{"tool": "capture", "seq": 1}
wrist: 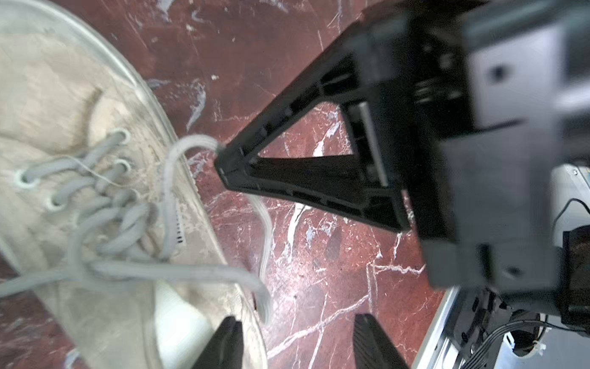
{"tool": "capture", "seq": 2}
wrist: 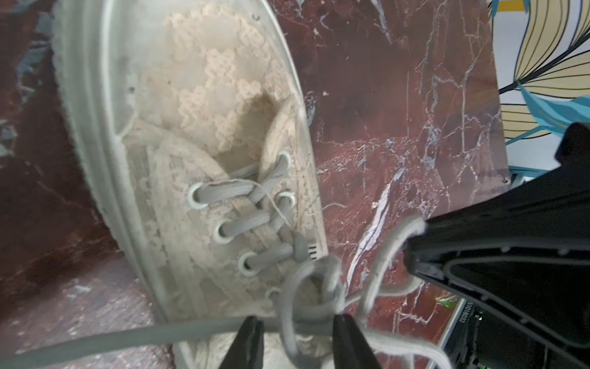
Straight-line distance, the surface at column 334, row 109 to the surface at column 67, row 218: 17 centimetres.
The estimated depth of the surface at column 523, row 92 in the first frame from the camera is 5 centimetres.
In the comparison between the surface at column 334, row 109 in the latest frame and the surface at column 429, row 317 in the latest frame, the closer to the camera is the surface at column 334, row 109 in the latest frame.
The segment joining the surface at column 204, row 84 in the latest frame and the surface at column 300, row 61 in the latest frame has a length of 9 centimetres.
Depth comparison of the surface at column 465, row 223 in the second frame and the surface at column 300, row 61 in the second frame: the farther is the surface at column 300, row 61 in the second frame.
